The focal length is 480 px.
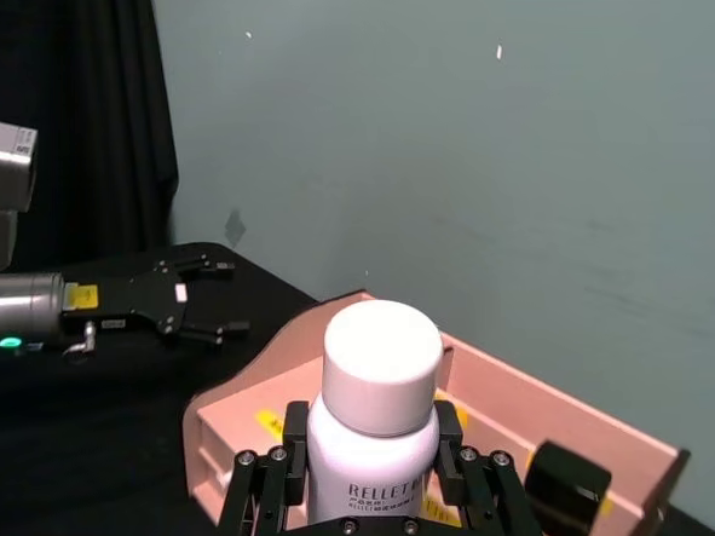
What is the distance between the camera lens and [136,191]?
3.162ft

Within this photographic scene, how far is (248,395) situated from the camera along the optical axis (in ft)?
1.248

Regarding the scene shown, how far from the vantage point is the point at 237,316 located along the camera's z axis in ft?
2.196

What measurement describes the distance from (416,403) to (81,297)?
1.156ft

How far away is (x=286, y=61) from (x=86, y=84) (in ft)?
1.458

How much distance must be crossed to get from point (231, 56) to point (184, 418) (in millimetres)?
625

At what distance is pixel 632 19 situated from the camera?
37.9 cm

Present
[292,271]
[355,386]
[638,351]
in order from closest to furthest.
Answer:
[355,386] → [638,351] → [292,271]

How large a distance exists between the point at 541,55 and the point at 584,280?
211 mm

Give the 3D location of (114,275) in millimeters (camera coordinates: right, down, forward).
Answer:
(-392, 12, 757)

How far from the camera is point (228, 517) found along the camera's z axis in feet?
0.384

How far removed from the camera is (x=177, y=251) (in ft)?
2.845

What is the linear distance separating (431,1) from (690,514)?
1.805 ft

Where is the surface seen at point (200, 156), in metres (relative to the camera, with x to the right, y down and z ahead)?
(-0.303, -0.215, 0.912)

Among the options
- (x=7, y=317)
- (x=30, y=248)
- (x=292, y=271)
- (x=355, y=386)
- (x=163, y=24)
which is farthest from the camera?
(x=30, y=248)

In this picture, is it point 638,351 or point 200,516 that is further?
point 638,351

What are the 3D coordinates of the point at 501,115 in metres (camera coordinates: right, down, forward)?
(0.142, -0.151, 0.473)

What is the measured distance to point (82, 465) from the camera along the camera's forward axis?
15.80 inches

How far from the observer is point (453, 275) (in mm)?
556

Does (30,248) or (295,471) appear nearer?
(295,471)

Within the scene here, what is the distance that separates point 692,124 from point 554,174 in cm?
11.2

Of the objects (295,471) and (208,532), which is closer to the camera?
(295,471)

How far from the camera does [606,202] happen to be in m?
0.423
